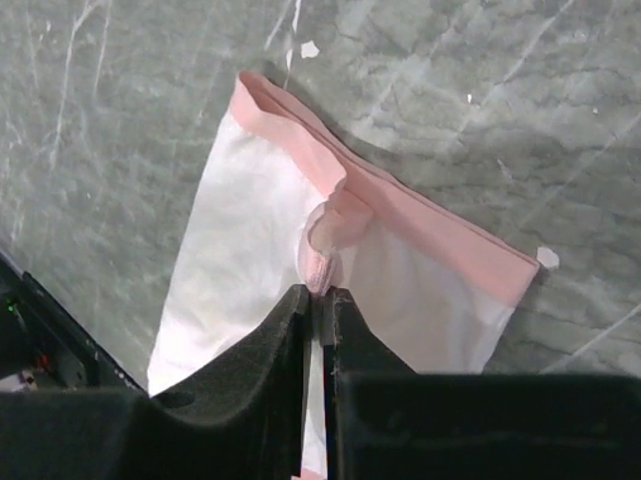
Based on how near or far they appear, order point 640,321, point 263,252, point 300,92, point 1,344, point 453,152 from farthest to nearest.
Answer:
point 1,344
point 263,252
point 300,92
point 453,152
point 640,321

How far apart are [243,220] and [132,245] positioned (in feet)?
0.395

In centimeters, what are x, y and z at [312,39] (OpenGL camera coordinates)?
(-0.3, 7.4, -20.1)

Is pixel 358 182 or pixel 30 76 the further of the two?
pixel 30 76

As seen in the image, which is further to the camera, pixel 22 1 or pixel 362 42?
pixel 22 1

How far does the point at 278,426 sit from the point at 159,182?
0.234 m

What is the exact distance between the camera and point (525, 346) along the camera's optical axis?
17.8cm

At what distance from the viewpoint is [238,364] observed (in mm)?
93

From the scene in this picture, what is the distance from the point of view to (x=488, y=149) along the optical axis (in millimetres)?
168

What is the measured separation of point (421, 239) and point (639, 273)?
6.7 centimetres

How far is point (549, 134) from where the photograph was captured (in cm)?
15.4

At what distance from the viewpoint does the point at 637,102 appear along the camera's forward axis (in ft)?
0.450

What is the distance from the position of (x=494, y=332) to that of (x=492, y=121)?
69mm

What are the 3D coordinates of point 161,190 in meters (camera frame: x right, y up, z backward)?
(-0.084, 0.027, -0.295)

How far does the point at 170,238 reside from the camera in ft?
0.990

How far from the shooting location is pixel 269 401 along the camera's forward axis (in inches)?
3.06

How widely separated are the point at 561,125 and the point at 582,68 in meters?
0.016

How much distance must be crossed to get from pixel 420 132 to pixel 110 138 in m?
0.203

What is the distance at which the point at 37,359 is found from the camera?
1.492 ft

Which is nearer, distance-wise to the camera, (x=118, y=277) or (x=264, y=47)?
(x=264, y=47)

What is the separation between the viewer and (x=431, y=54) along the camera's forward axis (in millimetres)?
171

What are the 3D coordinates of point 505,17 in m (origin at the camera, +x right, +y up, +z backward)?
(0.053, 0.064, -0.153)

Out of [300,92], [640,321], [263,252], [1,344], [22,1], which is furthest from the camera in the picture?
[1,344]
